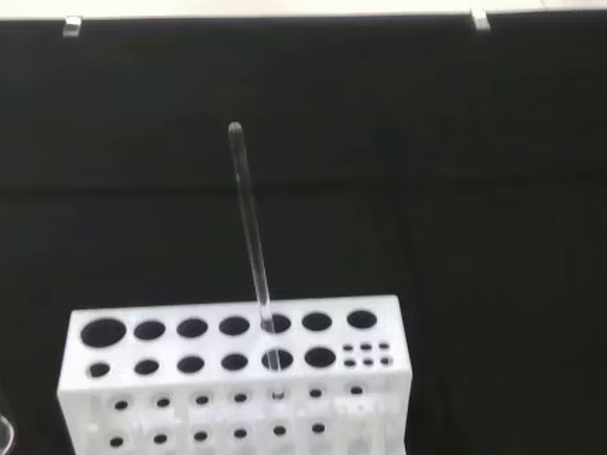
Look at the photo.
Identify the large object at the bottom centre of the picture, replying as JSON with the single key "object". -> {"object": "test tube rack"}
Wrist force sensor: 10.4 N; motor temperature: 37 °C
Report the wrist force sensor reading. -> 10.4 N
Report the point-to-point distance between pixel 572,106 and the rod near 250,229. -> 0.537 m
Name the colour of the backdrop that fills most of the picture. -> Black
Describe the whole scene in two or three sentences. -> A white rack with rows of round holes stands in front of a dark backdrop. A thin, clear glass rod is standing in one of its holes, leaning slightly to the left. Part of a clear, rounded object shows at the lower left edge.
